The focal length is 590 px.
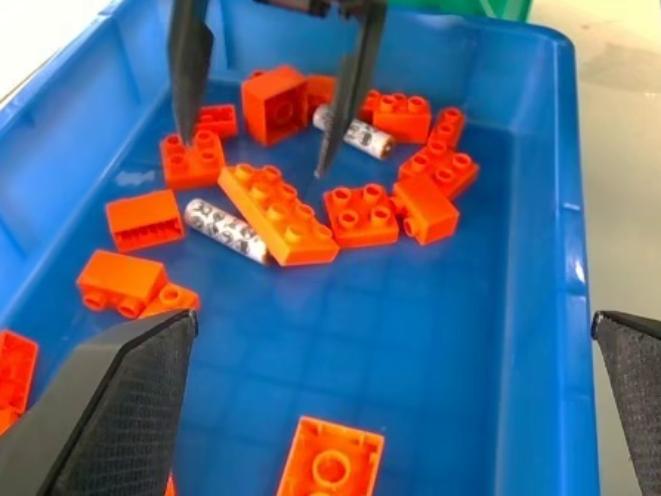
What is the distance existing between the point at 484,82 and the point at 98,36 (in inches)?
7.62

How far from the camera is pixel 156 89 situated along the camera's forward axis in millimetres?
330

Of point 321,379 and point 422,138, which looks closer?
point 321,379

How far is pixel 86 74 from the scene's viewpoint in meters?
0.270

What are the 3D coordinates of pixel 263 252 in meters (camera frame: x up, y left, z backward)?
(-0.002, 0.028, -0.251)

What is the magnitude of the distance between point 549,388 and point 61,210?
216mm

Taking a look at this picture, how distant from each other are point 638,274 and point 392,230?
0.116 m

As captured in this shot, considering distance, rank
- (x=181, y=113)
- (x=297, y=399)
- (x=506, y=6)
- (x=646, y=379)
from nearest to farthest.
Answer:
(x=646, y=379) < (x=297, y=399) < (x=181, y=113) < (x=506, y=6)

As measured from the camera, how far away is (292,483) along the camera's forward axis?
7.21 inches

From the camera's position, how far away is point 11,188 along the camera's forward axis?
233 mm

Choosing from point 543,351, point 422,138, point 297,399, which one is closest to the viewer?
point 543,351

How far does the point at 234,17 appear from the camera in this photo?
0.320 meters

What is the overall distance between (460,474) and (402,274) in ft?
0.297

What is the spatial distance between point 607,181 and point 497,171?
0.060 metres

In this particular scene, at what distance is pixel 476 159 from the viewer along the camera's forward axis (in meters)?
0.310

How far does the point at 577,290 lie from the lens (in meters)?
0.184

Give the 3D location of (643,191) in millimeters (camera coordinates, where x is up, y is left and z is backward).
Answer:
(30, -166, -305)

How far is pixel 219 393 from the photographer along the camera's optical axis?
218 millimetres

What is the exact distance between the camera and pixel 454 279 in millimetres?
255

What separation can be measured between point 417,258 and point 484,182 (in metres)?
0.065

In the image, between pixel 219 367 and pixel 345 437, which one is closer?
pixel 345 437

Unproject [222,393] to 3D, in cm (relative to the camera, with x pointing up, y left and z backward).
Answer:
(-5.5, 4.1, -21.8)

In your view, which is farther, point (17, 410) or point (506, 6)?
point (506, 6)
